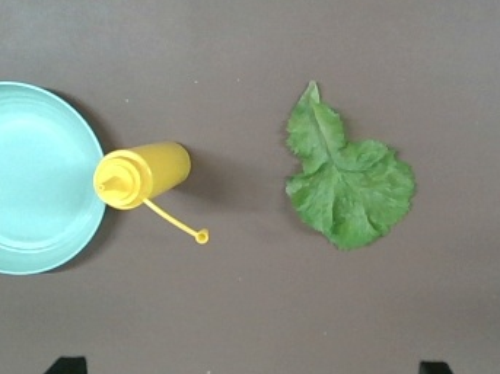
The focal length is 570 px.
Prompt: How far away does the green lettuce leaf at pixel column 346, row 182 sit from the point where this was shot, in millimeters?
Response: 571 mm

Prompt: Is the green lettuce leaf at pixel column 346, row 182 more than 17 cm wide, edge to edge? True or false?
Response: false

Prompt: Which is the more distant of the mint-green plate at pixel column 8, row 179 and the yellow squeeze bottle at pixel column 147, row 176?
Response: the mint-green plate

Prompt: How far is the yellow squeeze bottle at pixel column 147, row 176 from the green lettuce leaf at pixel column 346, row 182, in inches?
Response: 8.2 in

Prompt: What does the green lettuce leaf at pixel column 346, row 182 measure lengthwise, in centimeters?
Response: 14.4 cm

